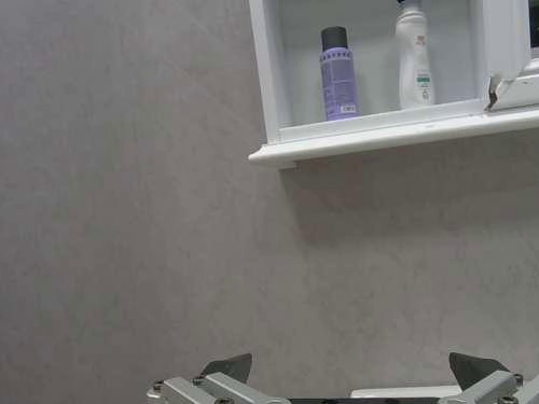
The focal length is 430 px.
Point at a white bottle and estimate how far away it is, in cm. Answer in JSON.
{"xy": [417, 92], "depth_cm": 56.3}
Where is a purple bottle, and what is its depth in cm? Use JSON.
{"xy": [341, 101], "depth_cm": 56.5}
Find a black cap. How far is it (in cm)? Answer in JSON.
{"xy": [333, 37], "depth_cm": 55.8}
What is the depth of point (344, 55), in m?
0.559
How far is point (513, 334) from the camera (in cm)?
63.0
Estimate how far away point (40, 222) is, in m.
0.716
